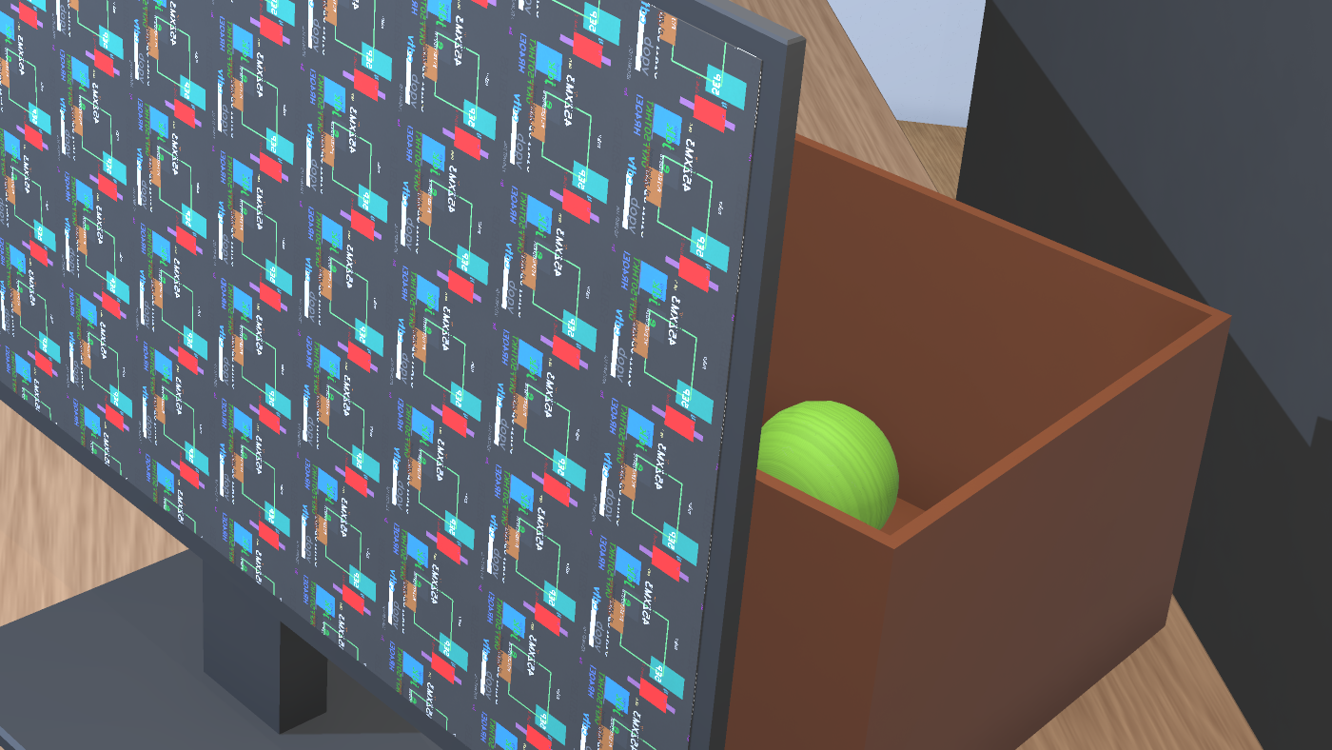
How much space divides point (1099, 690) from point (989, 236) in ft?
0.71

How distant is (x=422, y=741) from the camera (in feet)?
3.76

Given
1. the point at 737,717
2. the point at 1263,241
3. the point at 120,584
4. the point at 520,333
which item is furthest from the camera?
the point at 1263,241

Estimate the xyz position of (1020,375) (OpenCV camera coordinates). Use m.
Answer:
(0.167, 0.000, 1.274)

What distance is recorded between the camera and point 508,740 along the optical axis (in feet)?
3.26

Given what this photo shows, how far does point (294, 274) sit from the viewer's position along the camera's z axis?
3.295ft

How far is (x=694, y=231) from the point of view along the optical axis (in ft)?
2.72

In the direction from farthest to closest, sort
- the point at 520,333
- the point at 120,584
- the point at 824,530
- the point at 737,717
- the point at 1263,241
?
the point at 1263,241 → the point at 120,584 → the point at 737,717 → the point at 824,530 → the point at 520,333

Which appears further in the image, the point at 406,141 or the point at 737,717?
the point at 737,717

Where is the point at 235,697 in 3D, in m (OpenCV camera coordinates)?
(-0.185, 0.139, 1.162)

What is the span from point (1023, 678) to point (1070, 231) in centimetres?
101.0

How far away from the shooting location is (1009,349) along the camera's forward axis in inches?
50.10

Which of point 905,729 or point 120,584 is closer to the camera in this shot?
point 905,729

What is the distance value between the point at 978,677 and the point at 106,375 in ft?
1.27

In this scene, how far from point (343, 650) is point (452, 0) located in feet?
0.98

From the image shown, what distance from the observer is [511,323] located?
0.91 m

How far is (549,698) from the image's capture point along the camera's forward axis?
3.170 ft

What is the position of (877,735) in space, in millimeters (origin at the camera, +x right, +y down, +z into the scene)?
(84, 143, 1068)

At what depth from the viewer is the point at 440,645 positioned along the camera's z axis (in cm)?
100.9

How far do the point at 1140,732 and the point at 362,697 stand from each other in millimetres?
347

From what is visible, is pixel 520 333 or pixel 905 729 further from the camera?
pixel 905 729

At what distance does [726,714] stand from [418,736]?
10.95 inches

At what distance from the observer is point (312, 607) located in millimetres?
1070
